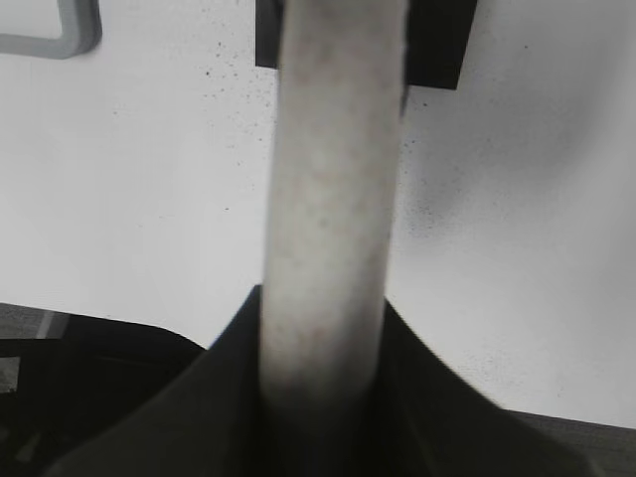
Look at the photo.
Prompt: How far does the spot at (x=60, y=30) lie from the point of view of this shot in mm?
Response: 189 mm.

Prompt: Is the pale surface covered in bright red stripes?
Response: No, it's plain with dark specks.

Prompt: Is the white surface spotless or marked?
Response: It is marked with small dark specks.

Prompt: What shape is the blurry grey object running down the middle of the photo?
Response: It is long and narrow, like a bar or rod.

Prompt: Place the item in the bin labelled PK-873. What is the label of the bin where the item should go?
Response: PK-873

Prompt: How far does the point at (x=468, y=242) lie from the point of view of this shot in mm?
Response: 228 mm.

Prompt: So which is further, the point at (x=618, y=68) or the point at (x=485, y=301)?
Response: The point at (x=485, y=301).

